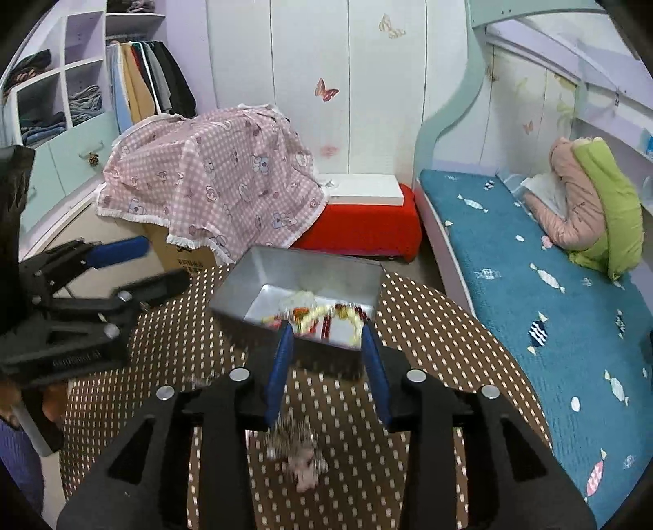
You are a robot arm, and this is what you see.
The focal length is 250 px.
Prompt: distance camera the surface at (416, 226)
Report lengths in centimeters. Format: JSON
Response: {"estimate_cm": 118.7}

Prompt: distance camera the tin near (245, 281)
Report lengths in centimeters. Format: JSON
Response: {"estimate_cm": 26.5}

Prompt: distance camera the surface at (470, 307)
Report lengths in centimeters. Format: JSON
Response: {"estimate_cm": 63.8}

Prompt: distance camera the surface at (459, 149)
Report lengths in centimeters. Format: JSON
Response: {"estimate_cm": 118.5}

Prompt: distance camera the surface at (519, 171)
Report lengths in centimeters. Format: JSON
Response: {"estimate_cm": 116.3}

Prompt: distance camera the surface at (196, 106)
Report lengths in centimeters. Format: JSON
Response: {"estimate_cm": 105.6}

